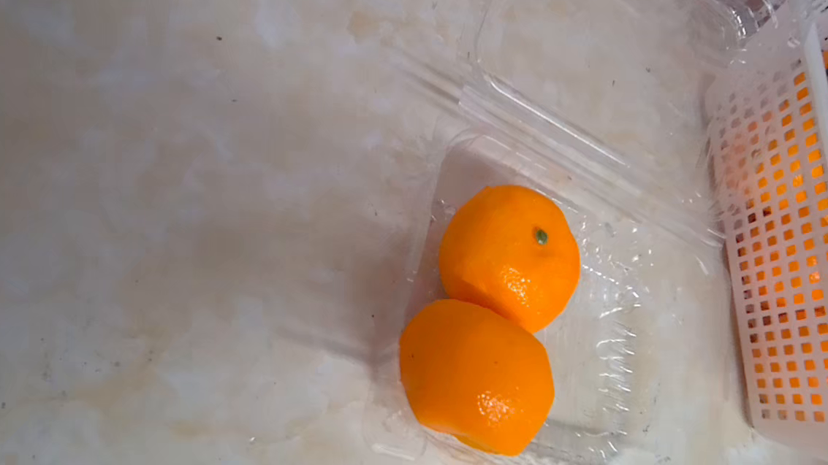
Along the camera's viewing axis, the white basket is 314 mm out.
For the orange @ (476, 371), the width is 53 mm.
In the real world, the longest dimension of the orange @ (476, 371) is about 74 mm.
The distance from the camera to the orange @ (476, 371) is 210 mm.
